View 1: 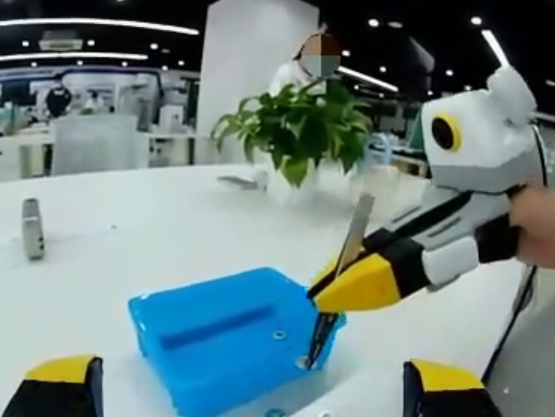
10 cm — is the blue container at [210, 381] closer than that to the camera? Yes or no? no
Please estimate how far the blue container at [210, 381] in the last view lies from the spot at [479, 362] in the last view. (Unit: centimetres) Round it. As the crow flies, the blue container at [210, 381] in the last view to the spot at [479, 362] in the last view is 30 cm.
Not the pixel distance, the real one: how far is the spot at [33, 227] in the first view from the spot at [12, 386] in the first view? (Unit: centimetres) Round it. The distance from the spot at [33, 227] in the first view to the spot at [12, 386] in the first view is 27 cm.
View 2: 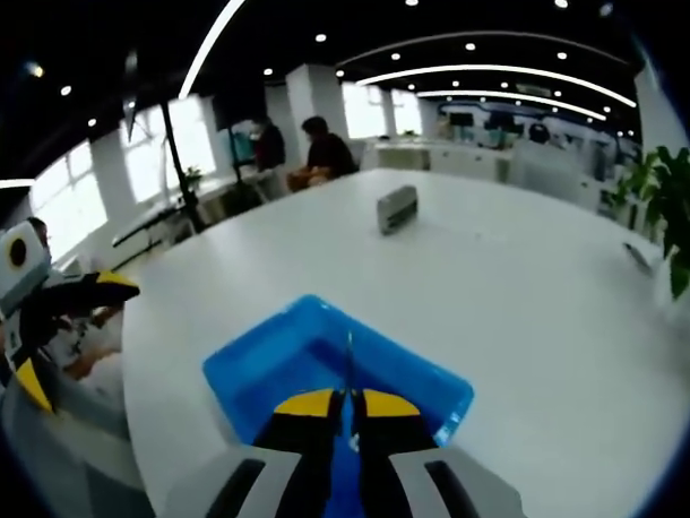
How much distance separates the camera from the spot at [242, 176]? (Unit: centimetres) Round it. From the viewpoint of this photo, the spot at [242, 176] is 196 cm away.
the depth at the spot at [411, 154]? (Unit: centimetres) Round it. Seen from the camera, the spot at [411, 154] lies at a depth of 283 cm.
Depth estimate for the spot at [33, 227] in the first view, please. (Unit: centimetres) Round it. The camera depth at the spot at [33, 227] in the first view is 36 cm.
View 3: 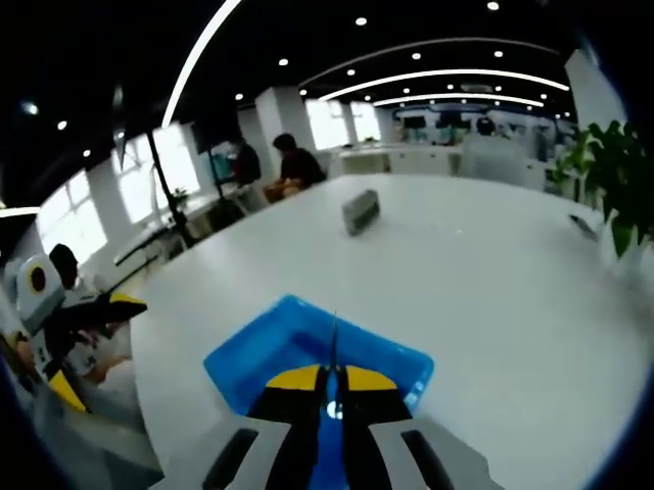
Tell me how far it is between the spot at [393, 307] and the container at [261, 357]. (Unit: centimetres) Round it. The real-world distance between the spot at [393, 307] and the container at [261, 357] is approximately 17 cm.
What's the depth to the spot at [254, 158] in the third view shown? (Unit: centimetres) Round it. As far as I can tell, the spot at [254, 158] in the third view shown is 243 cm from the camera.
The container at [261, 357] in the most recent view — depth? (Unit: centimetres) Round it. As far as I can tell, the container at [261, 357] in the most recent view is 21 cm from the camera.
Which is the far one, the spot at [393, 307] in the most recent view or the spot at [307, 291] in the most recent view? Of the two, the spot at [393, 307] in the most recent view and the spot at [307, 291] in the most recent view, the farther is the spot at [307, 291] in the most recent view.
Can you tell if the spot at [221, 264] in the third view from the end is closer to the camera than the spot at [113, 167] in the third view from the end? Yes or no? yes
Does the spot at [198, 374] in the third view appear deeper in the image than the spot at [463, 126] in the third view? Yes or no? no
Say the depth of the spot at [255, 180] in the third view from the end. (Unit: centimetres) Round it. Along the camera's viewing axis, the spot at [255, 180] in the third view from the end is 98 cm out.
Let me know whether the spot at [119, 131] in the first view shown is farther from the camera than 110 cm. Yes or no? yes
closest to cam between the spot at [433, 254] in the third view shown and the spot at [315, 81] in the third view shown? Between the spot at [315, 81] in the third view shown and the spot at [433, 254] in the third view shown, the nearer to the camera turns out to be the spot at [433, 254] in the third view shown.
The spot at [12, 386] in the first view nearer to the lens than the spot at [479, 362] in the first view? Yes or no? yes
